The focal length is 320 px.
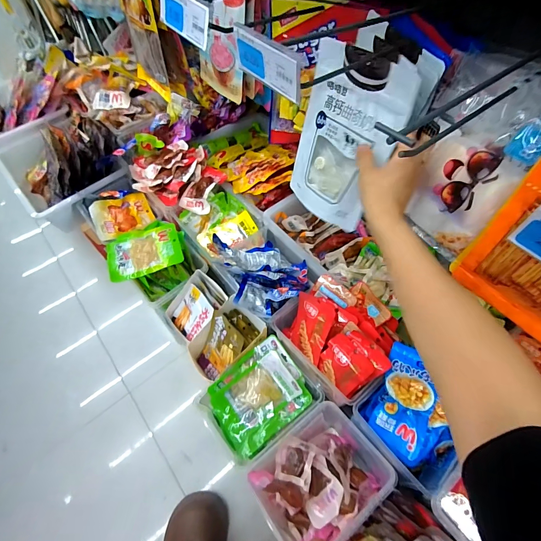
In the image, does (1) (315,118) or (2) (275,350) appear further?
(2) (275,350)

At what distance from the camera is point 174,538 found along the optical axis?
59.7 centimetres

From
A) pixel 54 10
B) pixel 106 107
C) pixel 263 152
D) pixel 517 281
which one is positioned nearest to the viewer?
pixel 517 281

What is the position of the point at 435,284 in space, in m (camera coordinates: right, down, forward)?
(0.152, 0.013, 0.294)

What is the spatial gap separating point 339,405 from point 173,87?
2.420 feet

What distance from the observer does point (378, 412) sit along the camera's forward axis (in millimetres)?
504

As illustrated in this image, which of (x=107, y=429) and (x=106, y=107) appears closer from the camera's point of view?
(x=107, y=429)

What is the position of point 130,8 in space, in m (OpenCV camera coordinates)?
(-0.274, -0.513, 0.614)

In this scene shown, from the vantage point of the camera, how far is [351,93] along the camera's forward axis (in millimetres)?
432

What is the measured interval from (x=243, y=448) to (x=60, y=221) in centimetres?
74.1

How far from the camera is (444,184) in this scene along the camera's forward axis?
44.6 cm

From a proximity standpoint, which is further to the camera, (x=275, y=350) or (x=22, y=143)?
(x=22, y=143)

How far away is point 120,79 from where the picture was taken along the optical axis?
3.196 feet

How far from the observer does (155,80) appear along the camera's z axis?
0.69 meters

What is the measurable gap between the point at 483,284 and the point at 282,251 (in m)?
0.39

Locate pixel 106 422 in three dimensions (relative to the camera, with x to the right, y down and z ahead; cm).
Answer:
(-39.5, 36.3, 76.8)

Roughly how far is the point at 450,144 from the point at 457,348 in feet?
0.96

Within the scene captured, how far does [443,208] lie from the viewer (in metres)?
0.47

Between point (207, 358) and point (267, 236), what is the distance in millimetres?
304

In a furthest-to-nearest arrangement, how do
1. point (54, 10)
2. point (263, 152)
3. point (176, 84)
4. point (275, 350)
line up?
point (54, 10) > point (263, 152) > point (176, 84) > point (275, 350)

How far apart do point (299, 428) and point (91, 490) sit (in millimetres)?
499

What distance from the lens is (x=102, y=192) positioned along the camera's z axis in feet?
2.74

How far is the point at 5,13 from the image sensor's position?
50.60 inches
